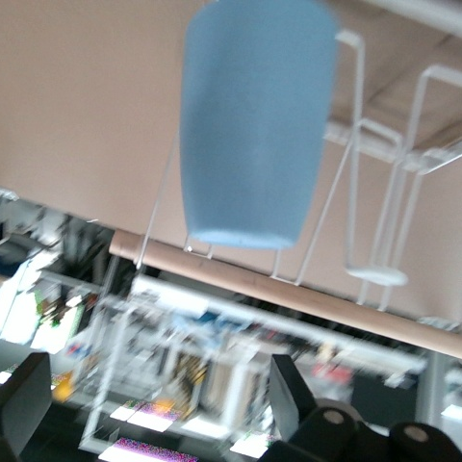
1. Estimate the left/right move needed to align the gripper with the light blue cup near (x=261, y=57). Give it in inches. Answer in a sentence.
The arm's lateral step to align the jaws with the light blue cup near (x=261, y=57) is 1.7 in right.
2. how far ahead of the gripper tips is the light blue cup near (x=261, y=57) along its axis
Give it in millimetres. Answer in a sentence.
Depth-wise, along the approach, the light blue cup near (x=261, y=57) lies in front of the fingers by 8 mm.
